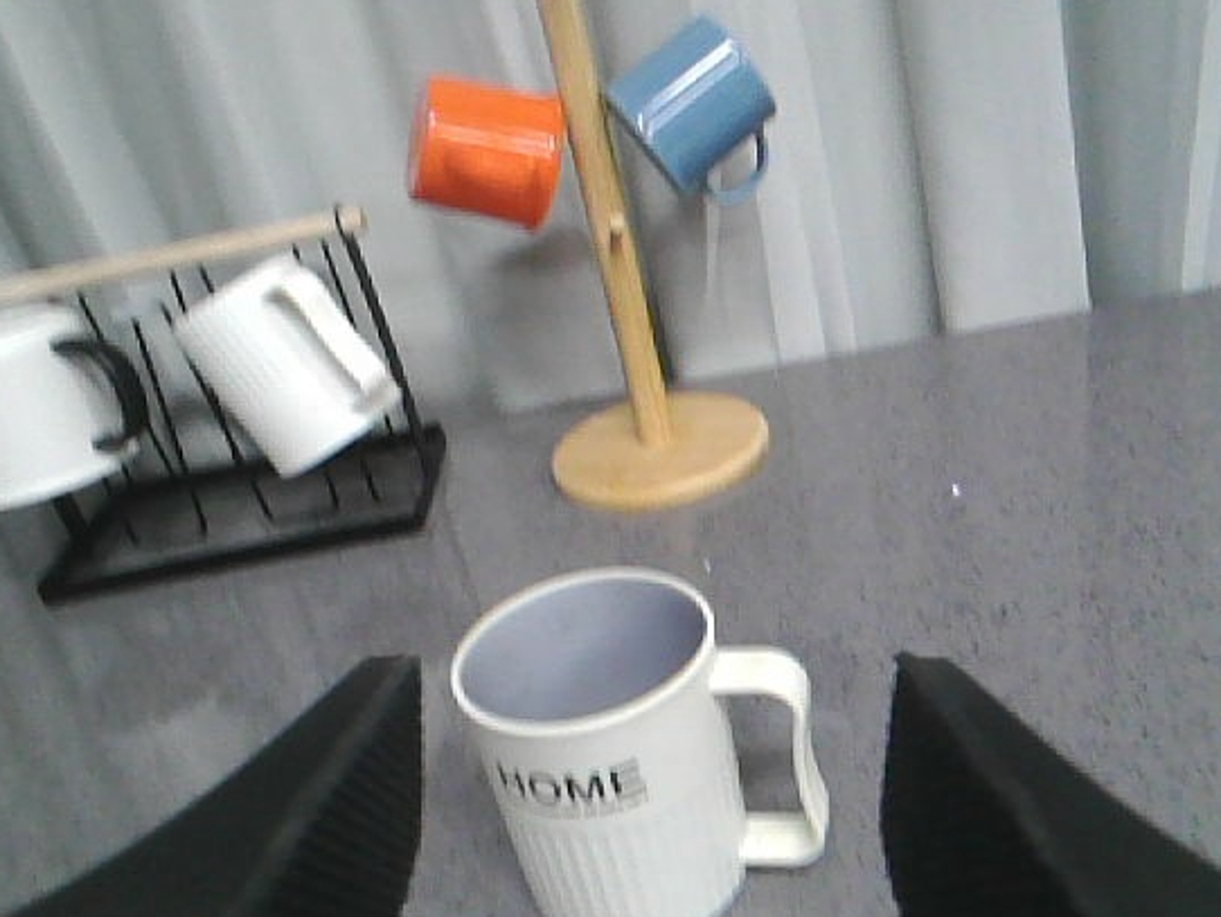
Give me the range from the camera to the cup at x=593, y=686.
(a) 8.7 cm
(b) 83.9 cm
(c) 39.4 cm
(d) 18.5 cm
(c)
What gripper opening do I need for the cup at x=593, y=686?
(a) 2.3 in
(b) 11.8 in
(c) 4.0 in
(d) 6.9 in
(c)
